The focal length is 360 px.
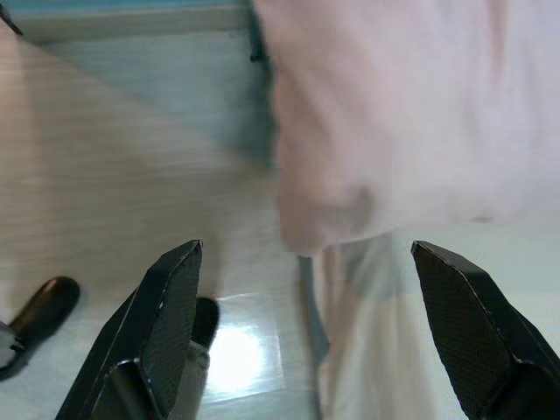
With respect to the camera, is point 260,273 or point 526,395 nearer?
point 526,395

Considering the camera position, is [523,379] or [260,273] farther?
[260,273]

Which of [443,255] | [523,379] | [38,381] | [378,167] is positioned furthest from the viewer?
[38,381]

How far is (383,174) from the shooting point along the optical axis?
15.4cm

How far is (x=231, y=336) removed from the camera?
625mm

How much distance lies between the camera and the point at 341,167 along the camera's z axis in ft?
0.525

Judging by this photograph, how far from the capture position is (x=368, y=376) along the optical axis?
0.262 metres

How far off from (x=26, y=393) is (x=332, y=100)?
64.2cm

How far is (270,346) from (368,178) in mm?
546

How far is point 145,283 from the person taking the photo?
0.272 feet

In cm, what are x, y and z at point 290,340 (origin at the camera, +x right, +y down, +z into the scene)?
(1.9, 24.1, 63.7)

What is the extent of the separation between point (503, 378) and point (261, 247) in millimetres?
617

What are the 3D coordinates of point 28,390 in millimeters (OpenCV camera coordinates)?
(-379, 277, 536)

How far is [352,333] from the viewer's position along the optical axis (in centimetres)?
28.0

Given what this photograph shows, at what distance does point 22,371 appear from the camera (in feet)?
1.776

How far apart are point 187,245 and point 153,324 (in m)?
0.038

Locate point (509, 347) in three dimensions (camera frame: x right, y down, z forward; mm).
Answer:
(44, 27, 68)

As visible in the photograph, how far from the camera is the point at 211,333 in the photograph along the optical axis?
61.3cm

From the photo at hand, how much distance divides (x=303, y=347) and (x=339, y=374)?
35.0 cm

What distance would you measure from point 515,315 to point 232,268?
60.3 centimetres

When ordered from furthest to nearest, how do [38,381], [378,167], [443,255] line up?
[38,381], [378,167], [443,255]

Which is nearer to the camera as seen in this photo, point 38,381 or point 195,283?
point 195,283

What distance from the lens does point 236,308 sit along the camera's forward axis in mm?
637
